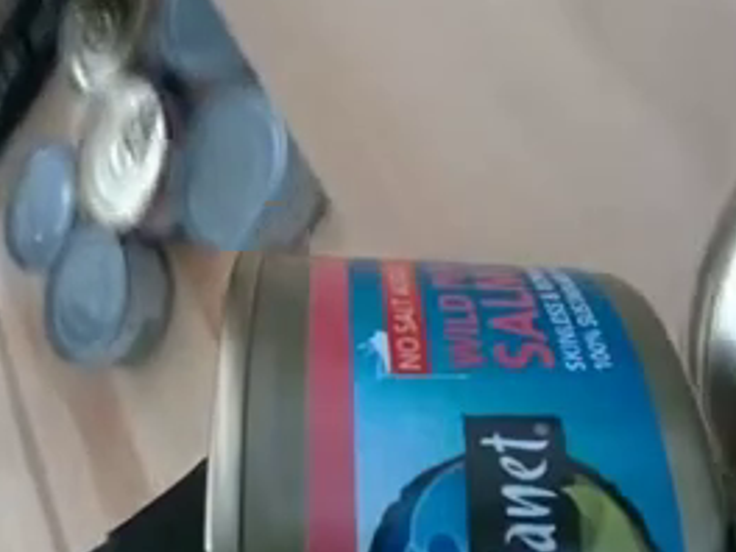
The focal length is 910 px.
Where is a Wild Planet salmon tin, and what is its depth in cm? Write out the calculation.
Location: (469, 525)
Opposite edges: (207, 529), (723, 529)
Size in pixels = 723 − 207 = 516 px
True size ≈ 4.5 cm
Depth = focal length × true size / size in pixels = 910 × 4.5 / 516 = 7.9 cm
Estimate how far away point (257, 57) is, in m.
0.271
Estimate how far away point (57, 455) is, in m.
0.583
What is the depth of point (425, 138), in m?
0.226
